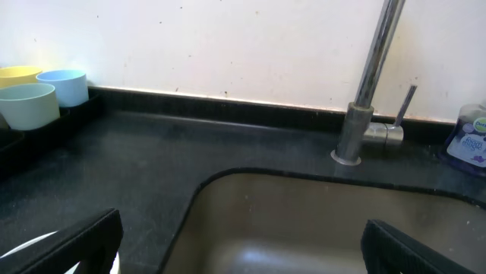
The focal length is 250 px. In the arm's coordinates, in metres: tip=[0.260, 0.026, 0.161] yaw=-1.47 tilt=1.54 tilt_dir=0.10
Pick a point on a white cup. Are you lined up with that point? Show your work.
White cup: pixel (29, 106)
Going straight down, the gripper lands: below the image
Gap right in the image ≈ -0.312 m
Gap up in the image ≈ 0.262 m
Image right, in the arm's axes = (cos(yaw), sin(yaw)) = (cos(-1.47), sin(-1.47)) = (0.101, -0.995)
Image up, in the arm's axes = (-sin(yaw), cos(yaw)) = (0.995, 0.101)
Move = gap right × image right + gap up × image up = -0.312 × (0.101, -0.995) + 0.262 × (0.995, 0.101) = (0.229, 0.337) m
Target = tip + move = (0.260, 0.026) + (0.229, 0.337) = (0.489, 0.363) m
Length of the move = √(0.229² + 0.337²) = 0.407 m
Lined up (within 0.02 m)? 0.407 ≥ 0.02, so no
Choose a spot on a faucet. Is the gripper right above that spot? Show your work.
Faucet: pixel (360, 132)
Going straight down, the gripper lands: below the image
Gap right in the image ≈ 0.179 m
Gap up in the image ≈ 0.272 m
Image right, in the arm's axes = (cos(yaw), sin(yaw)) = (cos(-1.47), sin(-1.47)) = (0.101, -0.995)
Image up, in the arm's axes = (-sin(yaw), cos(yaw)) = (0.995, 0.101)
Move = gap right × image right + gap up × image up = 0.179 × (0.101, -0.995) + 0.272 × (0.995, 0.101) = (0.289, -0.151) m
Target = tip + move = (0.260, 0.026) + (0.289, -0.151) = (0.549, -0.125) m
Length of the move = √(0.289² + (-0.151)²) = 0.326 m
Lined up (within 0.02 m)? 0.326 ≥ 0.02, so no
